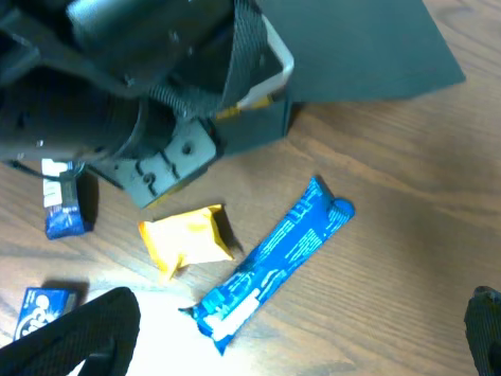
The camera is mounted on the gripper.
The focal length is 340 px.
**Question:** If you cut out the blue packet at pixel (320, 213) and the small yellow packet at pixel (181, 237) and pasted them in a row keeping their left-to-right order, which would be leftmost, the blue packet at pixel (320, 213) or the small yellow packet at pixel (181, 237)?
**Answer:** the small yellow packet

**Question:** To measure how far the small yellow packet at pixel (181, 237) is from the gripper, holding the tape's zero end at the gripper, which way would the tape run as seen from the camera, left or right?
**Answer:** left

